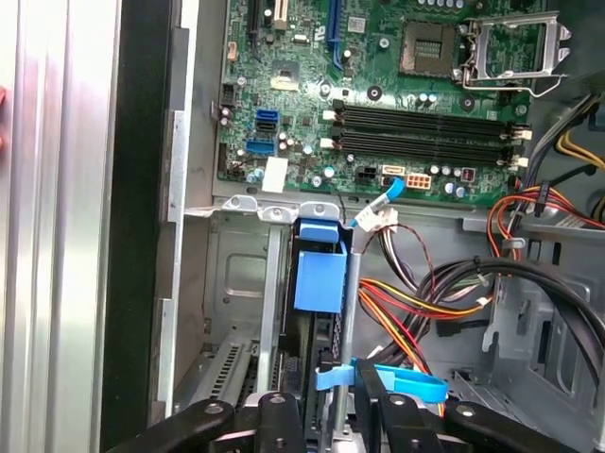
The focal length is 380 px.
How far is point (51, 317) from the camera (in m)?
0.32
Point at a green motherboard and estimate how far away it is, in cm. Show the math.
Pixel: (347, 80)
Endpoints: (222, 82), (529, 104)
Apparent size = sqrt((529 - 222)**2 + (104 - 82)**2) = 308 px
True size ~ 24.3 cm
Depth = focal length * true size / apparent size = 380 * 24.3 / 308 = 30.0 cm
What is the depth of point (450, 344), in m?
0.33
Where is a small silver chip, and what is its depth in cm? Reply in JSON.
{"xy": [355, 25], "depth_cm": 29.1}
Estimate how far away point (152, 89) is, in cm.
14.1
